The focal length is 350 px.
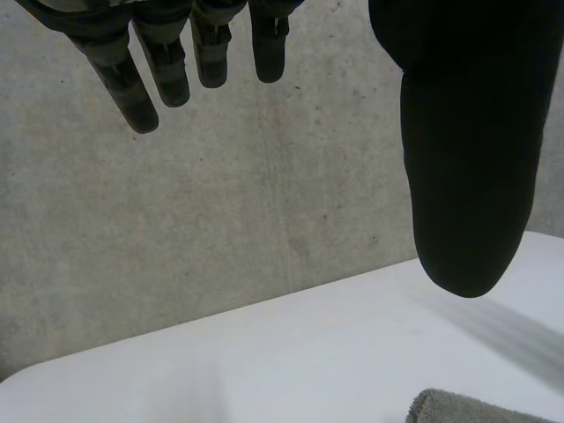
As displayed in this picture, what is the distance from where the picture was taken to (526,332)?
0.504 m

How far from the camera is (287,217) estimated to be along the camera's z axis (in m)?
0.734

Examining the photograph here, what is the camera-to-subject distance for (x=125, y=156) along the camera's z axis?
624 millimetres

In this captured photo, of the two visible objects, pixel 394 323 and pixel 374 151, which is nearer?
pixel 394 323

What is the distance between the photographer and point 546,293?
0.590 meters

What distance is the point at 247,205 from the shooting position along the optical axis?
27.77 inches

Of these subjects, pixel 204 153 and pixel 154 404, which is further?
pixel 204 153

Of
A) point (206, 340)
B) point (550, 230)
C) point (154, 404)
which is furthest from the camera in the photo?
point (550, 230)

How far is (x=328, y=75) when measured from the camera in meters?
0.704

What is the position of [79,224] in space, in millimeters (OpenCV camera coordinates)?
(-368, 18, 622)

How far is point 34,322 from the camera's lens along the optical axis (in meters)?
0.630

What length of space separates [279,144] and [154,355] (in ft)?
1.510

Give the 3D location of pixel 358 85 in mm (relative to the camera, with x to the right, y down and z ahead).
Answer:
(159, -273, 726)

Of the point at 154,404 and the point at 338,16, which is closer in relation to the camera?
the point at 154,404

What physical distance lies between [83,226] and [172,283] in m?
0.194

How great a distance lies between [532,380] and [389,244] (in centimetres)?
42.4

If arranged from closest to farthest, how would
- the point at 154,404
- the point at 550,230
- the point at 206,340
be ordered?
the point at 154,404
the point at 206,340
the point at 550,230

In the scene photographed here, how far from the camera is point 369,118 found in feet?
2.449

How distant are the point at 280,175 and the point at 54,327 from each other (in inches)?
20.43

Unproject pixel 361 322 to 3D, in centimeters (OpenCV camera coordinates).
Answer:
(14.0, 19.3, 61.3)

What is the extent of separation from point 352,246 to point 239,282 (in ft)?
0.882

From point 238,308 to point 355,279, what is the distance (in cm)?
26.9

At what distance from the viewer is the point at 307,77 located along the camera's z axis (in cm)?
69.3
